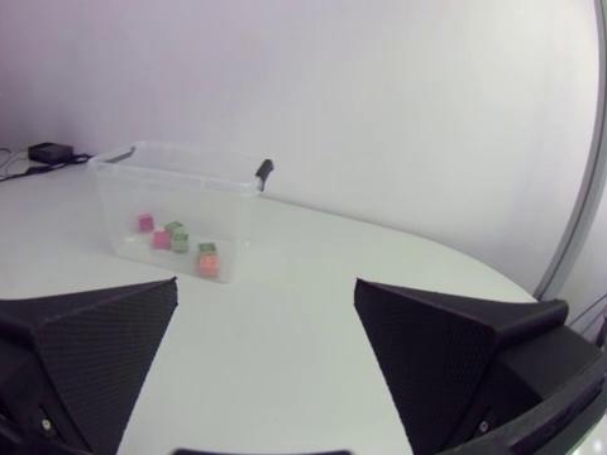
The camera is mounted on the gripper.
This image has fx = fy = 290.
Does the point at (302, 158) fall at a range of less than 1000 mm from the camera? Return a boolean.
Answer:
true
Which is farther away in this picture, the point at (374, 223) or the point at (151, 325)?
Answer:
the point at (374, 223)
How much distance separates the camera from the point at (201, 13)?
Answer:
about 605 mm
Please tell me the depth of the point at (440, 266) as seen from the camera.
Answer:
about 636 mm
Depth to the point at (420, 255), please.
Answer:
about 664 mm
What depth would a depth sensor at the camera report for the point at (420, 250)?
Answer:
about 691 mm
